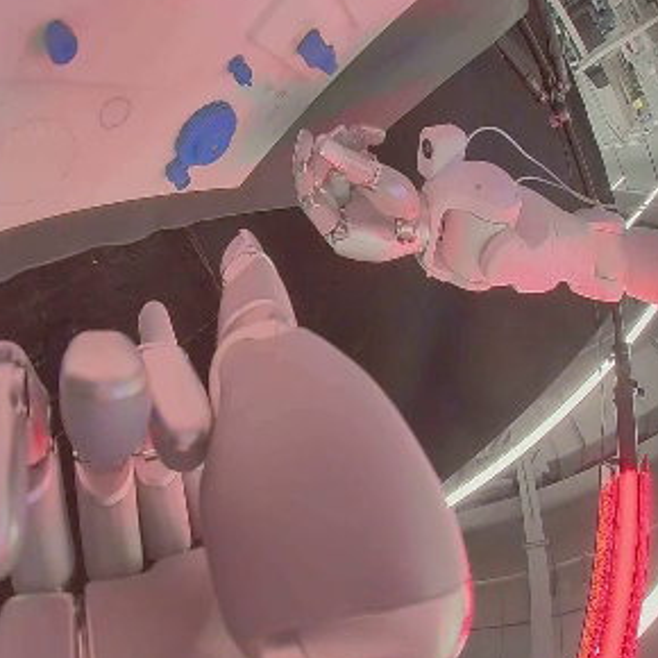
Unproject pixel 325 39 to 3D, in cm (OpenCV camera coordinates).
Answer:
(1.1, -21.6, 24.6)

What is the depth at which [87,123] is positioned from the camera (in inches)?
5.55

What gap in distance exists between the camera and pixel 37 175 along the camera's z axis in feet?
0.434

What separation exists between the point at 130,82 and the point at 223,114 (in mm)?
109

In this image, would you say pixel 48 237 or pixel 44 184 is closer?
pixel 44 184

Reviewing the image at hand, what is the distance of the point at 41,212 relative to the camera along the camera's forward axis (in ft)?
0.517

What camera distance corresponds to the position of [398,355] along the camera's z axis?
1088 millimetres

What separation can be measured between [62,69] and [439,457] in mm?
1343

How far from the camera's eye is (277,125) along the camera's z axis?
1.146ft

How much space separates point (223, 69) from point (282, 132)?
17.6cm

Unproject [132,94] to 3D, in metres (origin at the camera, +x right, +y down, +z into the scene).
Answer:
(-0.121, -0.133, 0.155)

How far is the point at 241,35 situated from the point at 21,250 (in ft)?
0.751

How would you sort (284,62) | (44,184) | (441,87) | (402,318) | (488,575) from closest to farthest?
(44,184) < (284,62) < (441,87) < (402,318) < (488,575)

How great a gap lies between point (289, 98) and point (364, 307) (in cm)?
74.7

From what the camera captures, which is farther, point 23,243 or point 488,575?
point 488,575

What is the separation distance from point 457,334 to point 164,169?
1052 mm

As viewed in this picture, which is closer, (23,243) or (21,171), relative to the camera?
(21,171)

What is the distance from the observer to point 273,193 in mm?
568

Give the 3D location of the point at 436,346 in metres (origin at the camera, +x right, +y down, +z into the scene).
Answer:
(0.390, 0.044, 1.096)

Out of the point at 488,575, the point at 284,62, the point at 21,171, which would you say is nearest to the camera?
the point at 21,171

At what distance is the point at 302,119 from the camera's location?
1.244 ft

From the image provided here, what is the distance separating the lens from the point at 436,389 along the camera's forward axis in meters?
1.131

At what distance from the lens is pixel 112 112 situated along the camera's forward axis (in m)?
0.152
